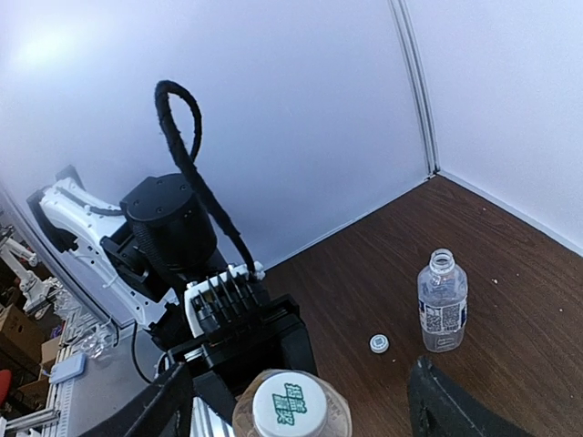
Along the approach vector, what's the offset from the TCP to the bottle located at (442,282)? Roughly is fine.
0.22 meters along the approach axis.

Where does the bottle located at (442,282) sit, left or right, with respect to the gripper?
Right.

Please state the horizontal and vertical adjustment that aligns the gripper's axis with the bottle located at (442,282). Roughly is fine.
In the gripper's frame, pointing the fingers straight at the bottle located at (442,282) calls for a shift of 0.17 meters right and 0.12 meters down.

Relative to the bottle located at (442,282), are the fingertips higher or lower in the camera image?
In the camera image, the fingertips appear lower than the bottle located at (442,282).

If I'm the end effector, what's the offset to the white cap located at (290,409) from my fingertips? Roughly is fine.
That's 0.00 meters left, 0.02 meters down and 0.00 meters forward.

